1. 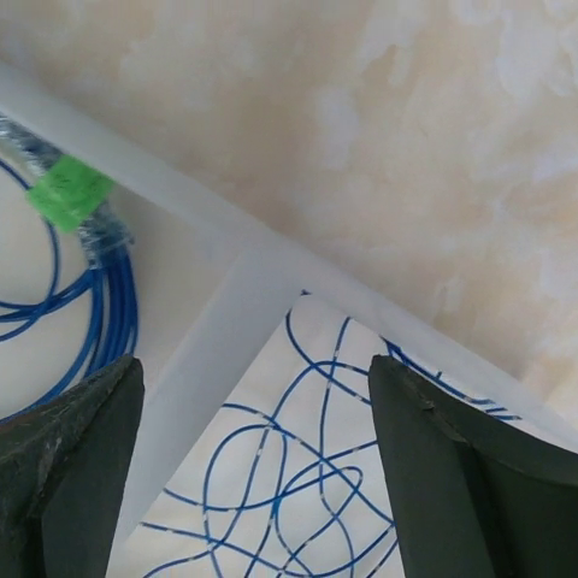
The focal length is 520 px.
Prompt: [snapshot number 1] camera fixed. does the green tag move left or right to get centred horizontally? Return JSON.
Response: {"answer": "right"}

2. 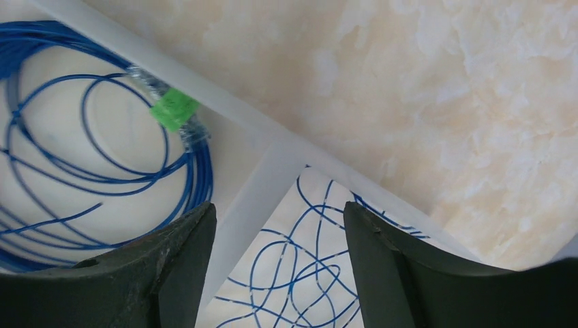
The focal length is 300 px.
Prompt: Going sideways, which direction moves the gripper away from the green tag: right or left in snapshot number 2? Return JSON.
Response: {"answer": "right"}

